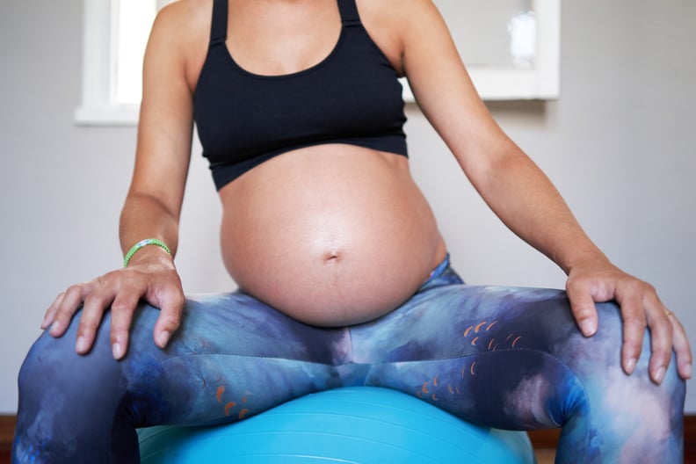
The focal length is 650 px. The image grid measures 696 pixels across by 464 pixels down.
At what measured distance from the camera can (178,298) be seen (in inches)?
31.8

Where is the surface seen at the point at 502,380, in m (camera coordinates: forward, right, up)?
(0.83, 0.20, -0.19)

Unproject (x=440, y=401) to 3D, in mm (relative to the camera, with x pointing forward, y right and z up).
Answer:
(981, 140, -255)

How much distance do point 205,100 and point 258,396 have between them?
0.57 m

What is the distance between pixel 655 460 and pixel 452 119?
68 centimetres

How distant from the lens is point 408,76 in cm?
128

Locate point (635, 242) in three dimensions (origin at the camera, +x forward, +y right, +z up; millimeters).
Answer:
(2121, 939, -33)

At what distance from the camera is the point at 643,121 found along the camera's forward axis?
2119 mm

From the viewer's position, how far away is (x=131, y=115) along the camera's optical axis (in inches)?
83.1

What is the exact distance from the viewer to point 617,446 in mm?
699

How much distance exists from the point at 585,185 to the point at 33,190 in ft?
6.02

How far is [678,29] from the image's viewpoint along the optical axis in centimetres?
211

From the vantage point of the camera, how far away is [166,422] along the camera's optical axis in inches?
31.9

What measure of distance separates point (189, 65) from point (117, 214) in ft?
3.46

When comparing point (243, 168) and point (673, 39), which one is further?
point (673, 39)

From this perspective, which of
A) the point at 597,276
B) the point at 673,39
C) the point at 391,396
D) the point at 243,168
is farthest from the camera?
the point at 673,39

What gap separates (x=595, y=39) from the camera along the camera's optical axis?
6.93 feet

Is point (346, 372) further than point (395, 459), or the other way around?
point (346, 372)

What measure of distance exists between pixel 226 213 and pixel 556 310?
2.15 feet

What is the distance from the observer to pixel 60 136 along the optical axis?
7.16 feet

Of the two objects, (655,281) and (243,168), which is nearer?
(243,168)

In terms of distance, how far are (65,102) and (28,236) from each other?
47cm

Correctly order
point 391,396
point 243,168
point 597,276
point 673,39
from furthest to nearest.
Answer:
point 673,39
point 243,168
point 391,396
point 597,276
